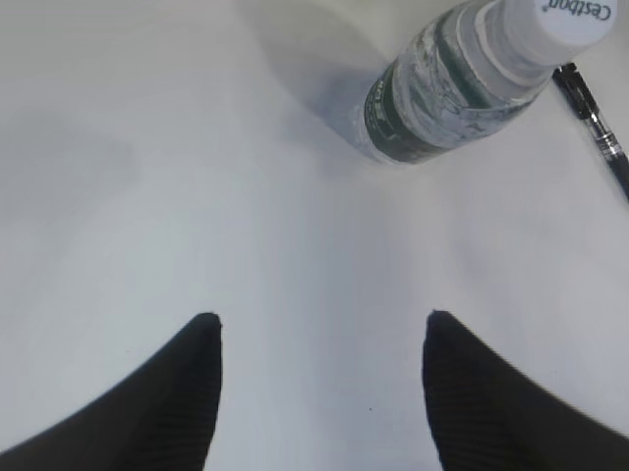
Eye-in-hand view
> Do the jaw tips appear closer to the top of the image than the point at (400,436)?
yes
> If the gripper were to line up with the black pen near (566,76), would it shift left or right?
right
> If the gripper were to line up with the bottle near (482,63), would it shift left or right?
right
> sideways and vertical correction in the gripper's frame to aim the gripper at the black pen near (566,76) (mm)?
170 mm to the right, then 45 mm up
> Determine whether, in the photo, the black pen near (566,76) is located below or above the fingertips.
above
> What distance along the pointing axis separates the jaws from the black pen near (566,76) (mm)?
approximately 252 mm
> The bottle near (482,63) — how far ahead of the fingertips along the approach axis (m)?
approximately 0.089 m
